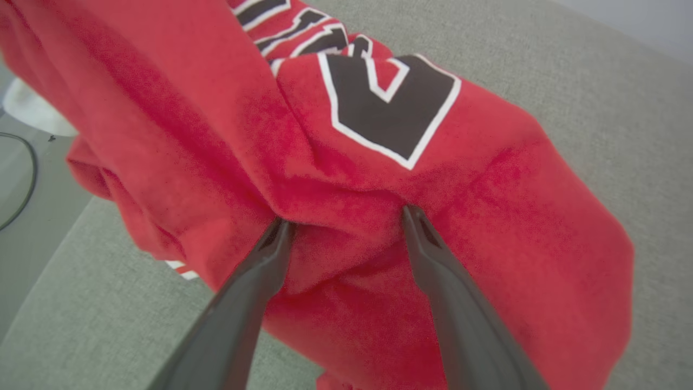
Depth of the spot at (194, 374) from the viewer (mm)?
52 mm
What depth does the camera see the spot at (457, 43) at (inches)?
7.4 in
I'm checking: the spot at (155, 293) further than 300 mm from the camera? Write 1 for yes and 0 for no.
0
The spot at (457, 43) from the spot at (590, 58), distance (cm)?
10.4 cm
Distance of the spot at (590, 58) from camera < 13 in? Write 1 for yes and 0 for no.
1
